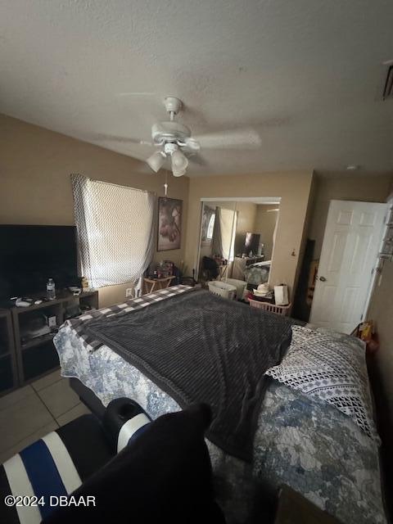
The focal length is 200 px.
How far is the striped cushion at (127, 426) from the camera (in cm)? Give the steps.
Edge pixels: (107, 438), (140, 405)
True size ≈ 22.9 cm
Apparent size = √((140 − 107)² + (438 − 405)²) = 47 px
Distance = focal length × true size / apparent size = 200 × 22.9 / 47 = 97.4 cm
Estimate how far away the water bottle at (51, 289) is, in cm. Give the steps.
Edge pixels: (50, 278), (51, 300)
True size ≈ 22.6 cm
Apparent size = √((51 − 50)² + (300 − 278)²) = 22 px
Distance = focal length × true size / apparent size = 200 × 22.6 / 22 = 205.5 cm
